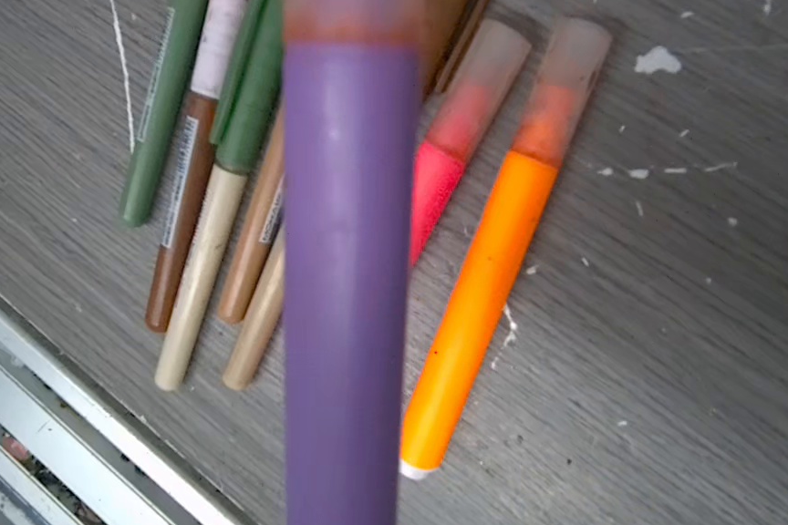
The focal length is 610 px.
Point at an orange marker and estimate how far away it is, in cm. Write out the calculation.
Position in the image: (578, 38)
Opposite edges: (407, 475), (588, 21)
Span in pixels = sqrt((588 - 407)^2 + (475 - 21)^2) = 489 px
True span: about 13.2 cm
Depth = focal length * true span / span in pixels = 610 * 13.2 / 489 = 16.5 cm
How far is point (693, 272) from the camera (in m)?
0.17
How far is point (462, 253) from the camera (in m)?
0.19
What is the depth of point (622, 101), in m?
0.17
